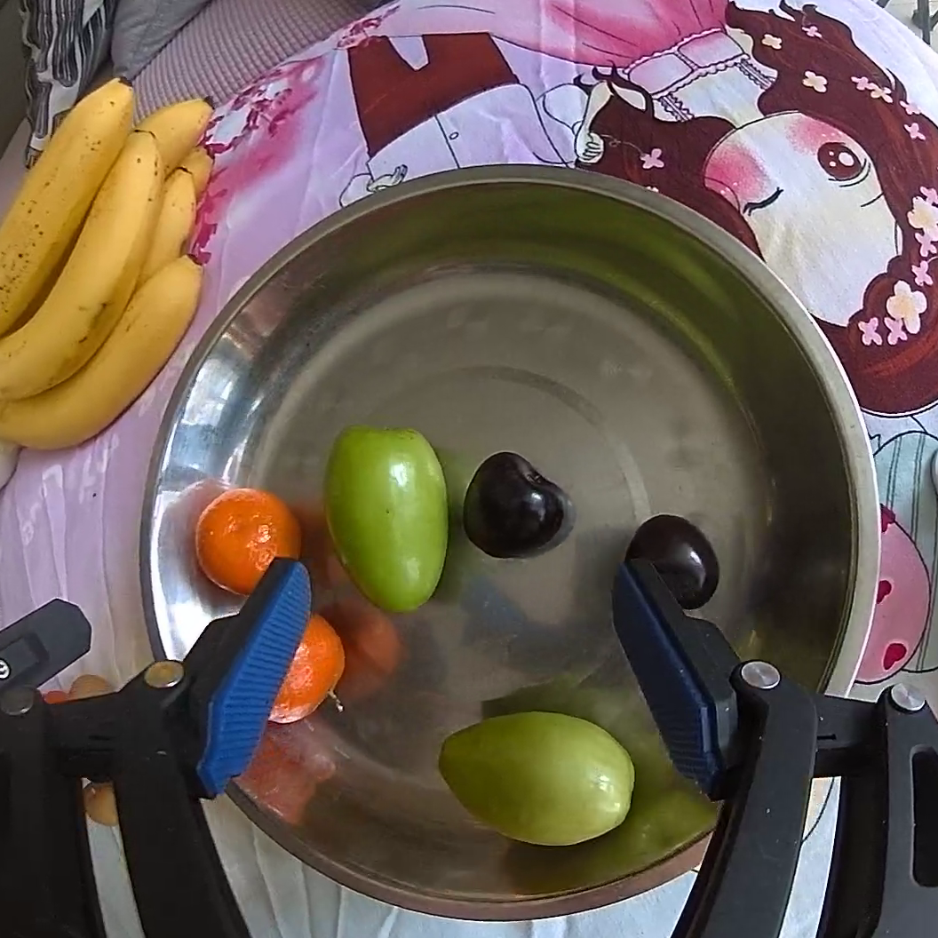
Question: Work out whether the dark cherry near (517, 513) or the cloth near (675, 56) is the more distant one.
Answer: The cloth.

